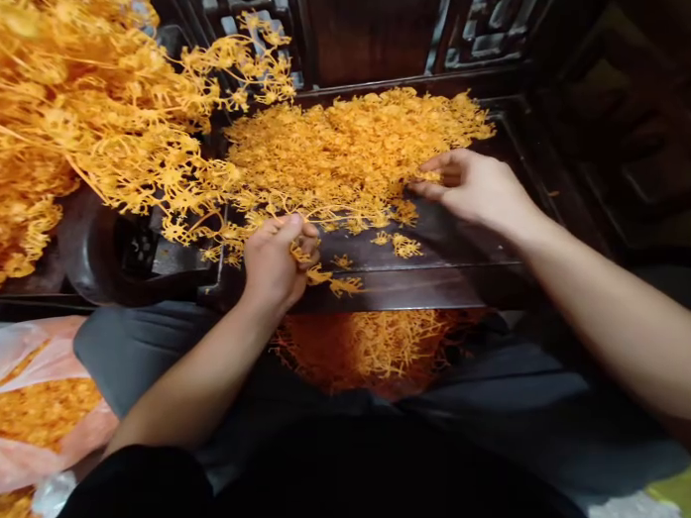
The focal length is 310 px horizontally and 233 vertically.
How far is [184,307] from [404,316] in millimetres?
382

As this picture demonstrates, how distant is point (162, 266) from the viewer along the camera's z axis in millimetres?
827

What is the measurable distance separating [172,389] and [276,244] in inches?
7.87

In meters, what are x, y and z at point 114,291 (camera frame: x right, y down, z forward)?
(-0.202, 0.037, 0.248)

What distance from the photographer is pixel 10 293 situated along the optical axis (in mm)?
285

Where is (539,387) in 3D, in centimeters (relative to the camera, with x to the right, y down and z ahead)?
(19.8, 17.5, 37.5)

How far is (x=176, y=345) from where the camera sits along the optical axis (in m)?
0.346

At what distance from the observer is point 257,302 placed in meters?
0.293

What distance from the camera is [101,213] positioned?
23.6cm

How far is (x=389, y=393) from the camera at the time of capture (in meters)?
0.639

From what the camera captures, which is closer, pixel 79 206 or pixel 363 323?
pixel 79 206

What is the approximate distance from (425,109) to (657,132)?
27.5cm

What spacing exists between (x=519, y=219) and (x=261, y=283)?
24.6cm

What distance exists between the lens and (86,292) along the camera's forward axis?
0.239 metres

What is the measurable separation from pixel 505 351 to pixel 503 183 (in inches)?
9.94

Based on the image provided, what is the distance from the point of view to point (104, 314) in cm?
35.1

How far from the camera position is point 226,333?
0.954ft

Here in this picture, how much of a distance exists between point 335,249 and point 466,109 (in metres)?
0.401

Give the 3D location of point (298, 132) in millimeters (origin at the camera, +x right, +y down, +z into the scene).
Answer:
(-83, -292, 515)
